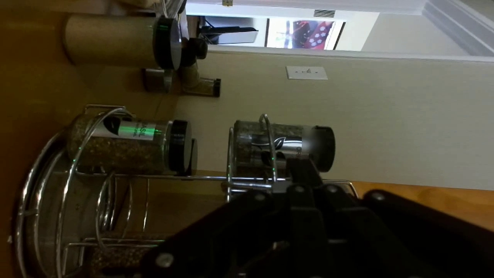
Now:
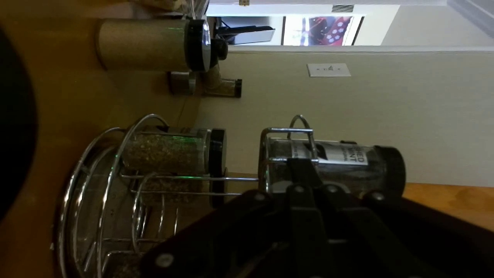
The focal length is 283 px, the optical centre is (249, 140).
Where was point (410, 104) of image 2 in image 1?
[381, 108]
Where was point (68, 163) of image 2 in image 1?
[29, 157]
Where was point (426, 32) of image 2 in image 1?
[403, 39]
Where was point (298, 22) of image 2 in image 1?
[281, 24]
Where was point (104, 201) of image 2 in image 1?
[64, 195]
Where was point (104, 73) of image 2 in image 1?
[72, 67]
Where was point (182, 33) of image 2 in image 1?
[151, 30]
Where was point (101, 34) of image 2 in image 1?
[68, 29]
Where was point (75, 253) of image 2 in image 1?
[36, 247]
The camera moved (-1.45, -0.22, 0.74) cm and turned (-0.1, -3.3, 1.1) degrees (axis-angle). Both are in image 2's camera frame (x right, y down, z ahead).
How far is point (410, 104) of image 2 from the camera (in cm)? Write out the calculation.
Match in image 1: (381, 108)
Lens distortion: small
With the camera's turn undone = (381, 108) rotated by (0.1, 3.3, -1.1) degrees = (401, 104)
Disparity in x = 401 - 410 = -9 px, too small to triangulate
Depth by eye ≈ 65.2 cm
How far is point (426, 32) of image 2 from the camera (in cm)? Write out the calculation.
Match in image 1: (403, 39)
Lens distortion: small
With the camera's turn undone = (403, 39) rotated by (0.1, 3.3, -1.1) degrees = (423, 32)
Disparity in x = 423 - 426 = -3 px, too small to triangulate
Depth by eye ≈ 180.9 cm
